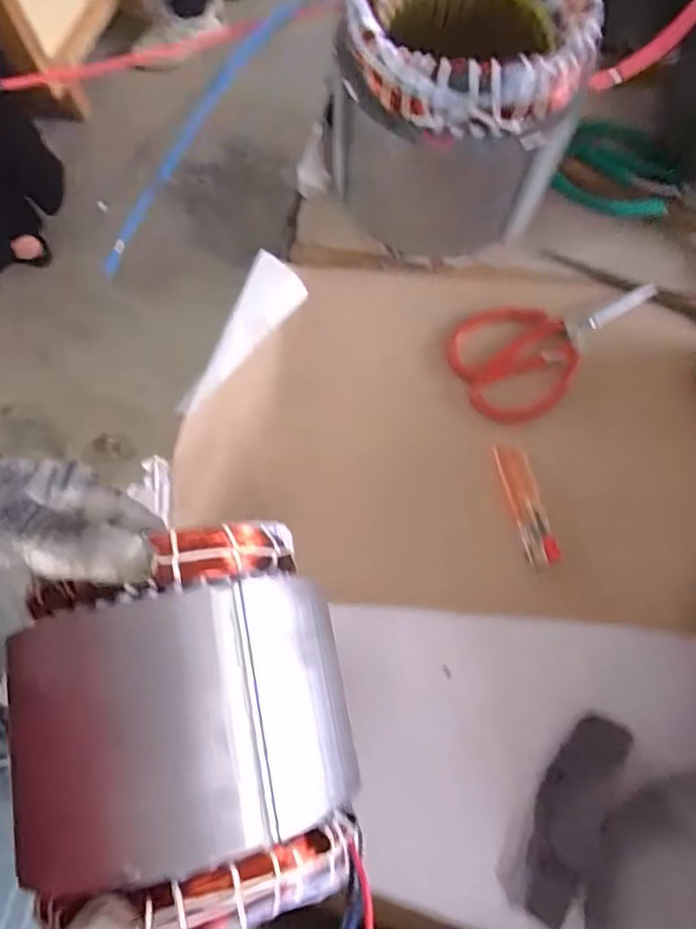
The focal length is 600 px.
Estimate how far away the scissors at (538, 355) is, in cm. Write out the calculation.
Opposite edges: (453, 330), (652, 299)
Real size parallel to the image plane ≈ 14.8 cm
Size in pixels = √((652 - 453)² + (330 - 299)²) = 201 px
Depth = focal length × real size / size in pixels = 600 × 14.8 / 201 = 44.2 cm
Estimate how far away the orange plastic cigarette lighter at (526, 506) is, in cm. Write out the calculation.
Opposite edges: (504, 446), (544, 566)
Real size parallel to the image plane ≈ 8.6 cm
Size in pixels = √((544 - 504)² + (566 - 446)²) = 126 px
Depth = focal length × real size / size in pixels = 600 × 8.6 / 126 = 41.0 cm
